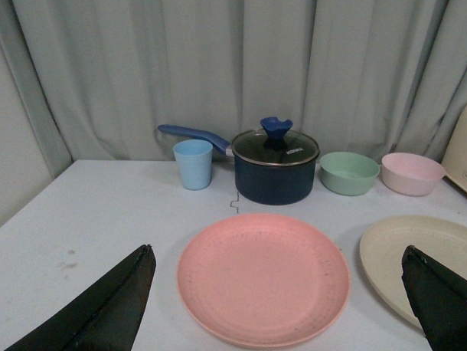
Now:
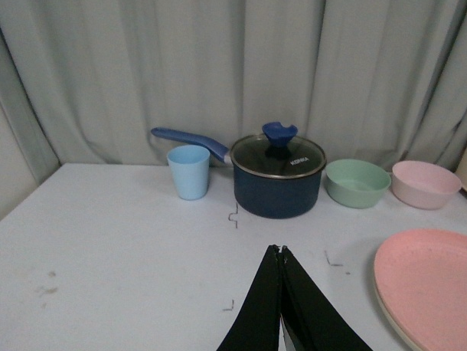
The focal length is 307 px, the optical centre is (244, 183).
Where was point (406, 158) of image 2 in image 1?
[395, 150]
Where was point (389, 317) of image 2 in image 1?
[374, 282]
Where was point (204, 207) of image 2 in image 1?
[207, 196]
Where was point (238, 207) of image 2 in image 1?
[239, 195]
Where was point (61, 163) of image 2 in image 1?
[74, 160]
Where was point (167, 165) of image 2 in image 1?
[173, 159]
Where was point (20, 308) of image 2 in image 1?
[44, 280]
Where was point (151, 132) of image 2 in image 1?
[158, 128]
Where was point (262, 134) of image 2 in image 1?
[261, 129]
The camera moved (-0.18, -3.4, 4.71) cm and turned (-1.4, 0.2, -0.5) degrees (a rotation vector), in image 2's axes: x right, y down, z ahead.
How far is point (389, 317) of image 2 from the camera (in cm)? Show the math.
In image 1: (374, 282)
Lens distortion: small
Corrected for the turn = (374, 282) rotated by (1.4, -0.2, 0.5) degrees = (371, 275)
Parallax in y = 275 − 317 = -42 px
Pixels from centre = 275 − 183 = 92 px
Depth = (focal length × move down − pixels from centre × move ahead) / parallax = (307 × (-3.4) − 92 × 4.71) / (-42) = (-1043.8 − 433.32) / (-42) = -1477.12 / (-42) = 35.2 cm
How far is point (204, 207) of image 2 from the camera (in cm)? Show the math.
In image 1: (207, 196)
Lens distortion: small
Corrected for the turn = (207, 196) rotated by (1.4, -0.2, 0.5) degrees = (206, 188)
Parallax in y = 188 − 207 = -19 px
Pixels from centre = 188 − 183 = 5 px
Depth = (focal length × move down − pixels from centre × move ahead) / parallax = (307 × (-3.4) − 5 × 4.71) / (-19) = (-1043.8 − 23.55) / (-19) = -1067.35 / (-19) = 56.2 cm
